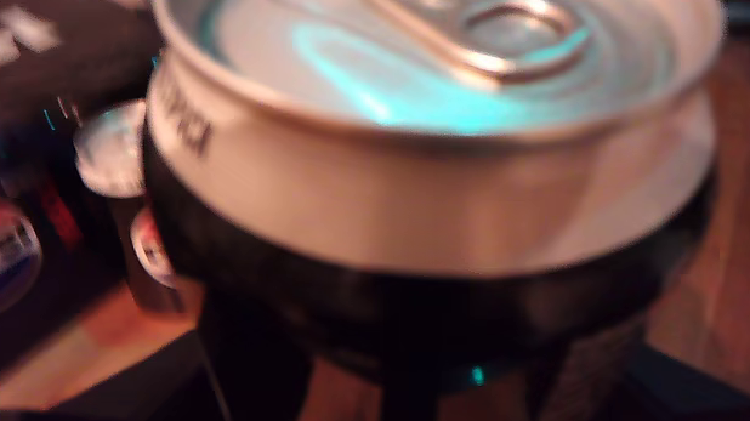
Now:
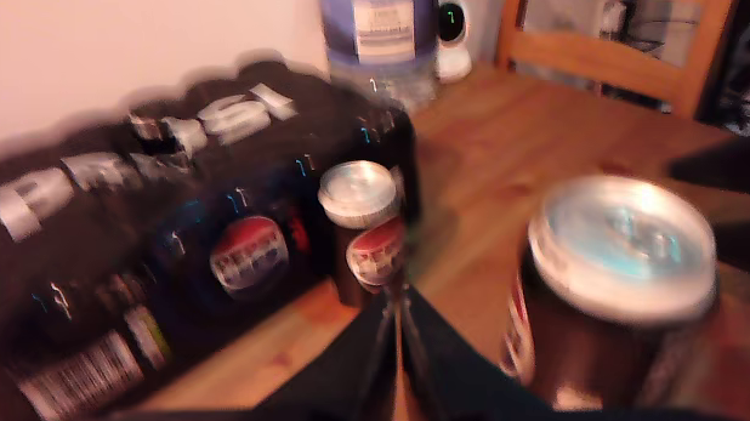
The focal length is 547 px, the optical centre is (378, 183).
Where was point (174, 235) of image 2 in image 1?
out of view
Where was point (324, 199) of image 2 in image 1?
[81, 161]
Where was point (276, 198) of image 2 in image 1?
[10, 166]
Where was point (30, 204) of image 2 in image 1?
out of view
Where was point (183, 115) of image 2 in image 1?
out of view
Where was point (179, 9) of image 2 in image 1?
out of view
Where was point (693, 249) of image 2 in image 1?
moved
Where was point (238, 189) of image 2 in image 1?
out of view
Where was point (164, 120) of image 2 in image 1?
out of view
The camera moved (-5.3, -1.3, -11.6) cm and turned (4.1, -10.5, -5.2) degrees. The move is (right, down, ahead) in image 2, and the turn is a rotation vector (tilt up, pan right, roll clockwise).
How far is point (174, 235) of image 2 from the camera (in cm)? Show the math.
Match in image 1: out of view, so can't triangulate
Estimated depth ≈ 37.6 cm
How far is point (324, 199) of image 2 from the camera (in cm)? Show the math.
Match in image 1: (81, 161)
Lens distortion: small
Corrected for the turn = (81, 161) rotated by (-4.1, 10.5, 5.2) degrees = (202, 180)
Shift in x = 202 − 324 = -122 px
Pixels from centre = 202 − 378 = -176 px
Depth = (focal length × move right − pixels from centre × move ahead) ÷ shift = (547 × (-5.3) − (-176) × (-11.6)) ÷ (-122) = (-2899.1 − 2041.6) ÷ (-122) = -4940.7 ÷ (-122) = 40.5 cm
